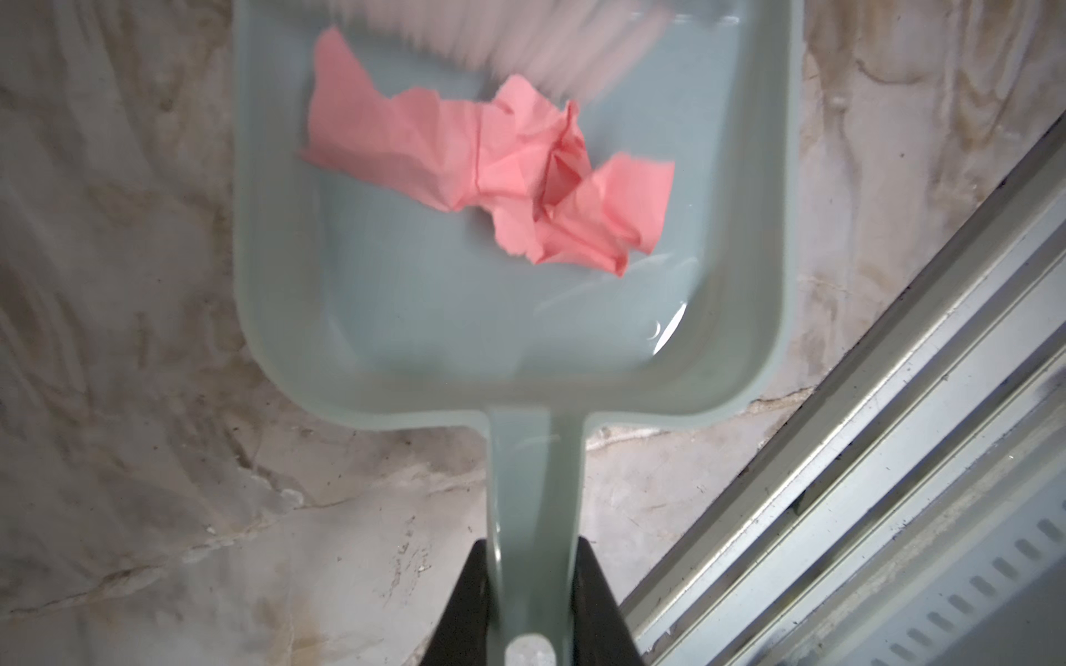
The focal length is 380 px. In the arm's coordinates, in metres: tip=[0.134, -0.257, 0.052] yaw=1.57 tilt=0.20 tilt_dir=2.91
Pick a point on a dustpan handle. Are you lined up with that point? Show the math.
Dustpan handle: at (534, 438)
Where the gripper would land: (522, 568)
Error right in the picture ≈ 0.003 m
Error up in the picture ≈ 0.036 m
Picture right, in the arm's axes = (cos(yaw), sin(yaw)) = (cos(1.57), sin(1.57)) = (0.001, 1.000)
Picture up, in the arm's axes = (-sin(yaw), cos(yaw)) = (-1.000, 0.001)
Move = error right × picture right + error up × picture up = 0.003 × (0.001, 1.000) + 0.036 × (-1.000, 0.001) = (-0.036, 0.003) m
New position = tip + move = (0.134, -0.257) + (-0.036, 0.003) = (0.098, -0.254) m
Length of the move = √((-0.036)² + 0.003²) = 0.036 m
Lined up (within 0.02 m)? 0.036 ≥ 0.02, so no
